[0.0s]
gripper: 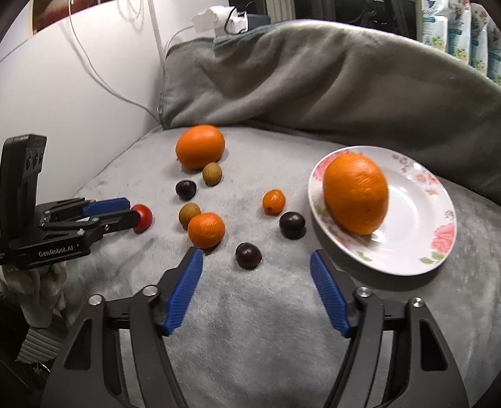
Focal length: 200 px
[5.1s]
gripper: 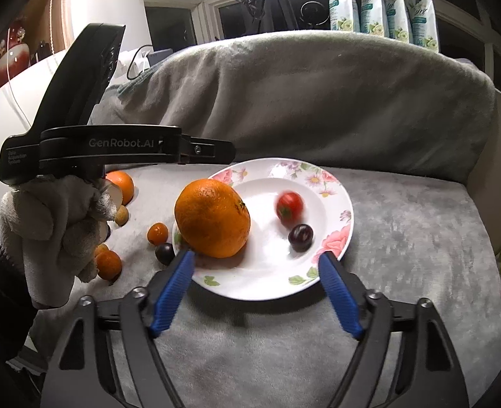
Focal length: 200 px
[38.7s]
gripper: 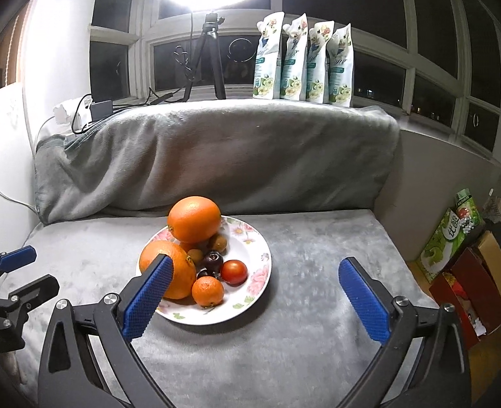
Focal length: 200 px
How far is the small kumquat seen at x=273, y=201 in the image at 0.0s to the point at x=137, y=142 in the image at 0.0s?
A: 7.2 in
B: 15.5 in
B
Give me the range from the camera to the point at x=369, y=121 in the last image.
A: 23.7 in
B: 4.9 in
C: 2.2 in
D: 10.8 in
D
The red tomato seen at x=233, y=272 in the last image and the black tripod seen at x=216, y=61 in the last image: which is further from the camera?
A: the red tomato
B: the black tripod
B
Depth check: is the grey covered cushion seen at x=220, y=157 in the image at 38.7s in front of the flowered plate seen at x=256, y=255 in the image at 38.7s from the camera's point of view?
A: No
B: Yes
A
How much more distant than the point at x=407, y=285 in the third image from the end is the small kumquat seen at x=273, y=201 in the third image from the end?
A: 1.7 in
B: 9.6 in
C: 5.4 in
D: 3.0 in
D
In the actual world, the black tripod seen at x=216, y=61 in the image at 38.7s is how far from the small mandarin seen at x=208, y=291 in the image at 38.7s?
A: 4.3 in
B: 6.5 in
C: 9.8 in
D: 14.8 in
D
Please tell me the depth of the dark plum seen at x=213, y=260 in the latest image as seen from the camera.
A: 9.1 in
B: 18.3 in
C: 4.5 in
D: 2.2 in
A
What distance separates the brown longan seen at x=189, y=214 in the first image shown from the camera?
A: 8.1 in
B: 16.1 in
A
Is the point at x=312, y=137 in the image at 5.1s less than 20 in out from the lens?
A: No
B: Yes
B
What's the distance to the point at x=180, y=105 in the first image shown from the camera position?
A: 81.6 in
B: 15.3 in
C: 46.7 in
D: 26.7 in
B
